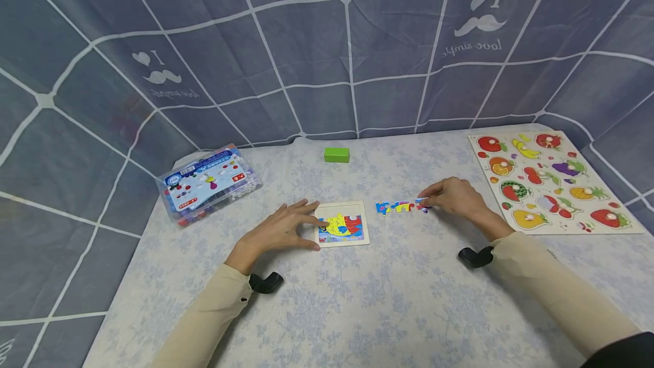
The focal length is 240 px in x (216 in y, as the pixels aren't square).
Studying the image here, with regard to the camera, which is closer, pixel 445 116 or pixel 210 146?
pixel 445 116

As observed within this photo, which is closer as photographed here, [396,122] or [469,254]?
[469,254]

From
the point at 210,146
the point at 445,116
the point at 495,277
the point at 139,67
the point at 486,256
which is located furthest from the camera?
the point at 210,146

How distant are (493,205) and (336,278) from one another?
36.0 cm

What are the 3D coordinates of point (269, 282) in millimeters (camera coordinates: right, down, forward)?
(-105, 190, 415)

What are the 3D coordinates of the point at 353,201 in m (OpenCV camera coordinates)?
(0.052, 0.045, 0.538)

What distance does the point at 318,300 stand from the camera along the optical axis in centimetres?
42.6

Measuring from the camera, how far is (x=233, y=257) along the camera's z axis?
0.398 m

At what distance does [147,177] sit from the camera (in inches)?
21.72

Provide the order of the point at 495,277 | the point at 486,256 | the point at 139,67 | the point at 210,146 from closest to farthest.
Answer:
1. the point at 486,256
2. the point at 495,277
3. the point at 139,67
4. the point at 210,146

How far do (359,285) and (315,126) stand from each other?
0.443 m

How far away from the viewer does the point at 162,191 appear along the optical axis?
56.7cm

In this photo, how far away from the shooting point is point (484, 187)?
52.7 cm

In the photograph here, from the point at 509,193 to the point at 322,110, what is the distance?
0.464 meters

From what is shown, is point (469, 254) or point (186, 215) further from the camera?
point (186, 215)

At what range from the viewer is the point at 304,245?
1.508ft

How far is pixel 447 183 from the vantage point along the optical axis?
17.86 inches

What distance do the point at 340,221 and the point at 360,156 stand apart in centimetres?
20.6

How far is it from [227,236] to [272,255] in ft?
0.381

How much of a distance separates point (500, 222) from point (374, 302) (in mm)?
251

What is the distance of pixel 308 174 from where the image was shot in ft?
1.973

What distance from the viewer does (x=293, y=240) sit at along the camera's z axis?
43.8 centimetres

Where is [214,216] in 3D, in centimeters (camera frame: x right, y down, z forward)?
(-26.4, 8.5, 55.1)
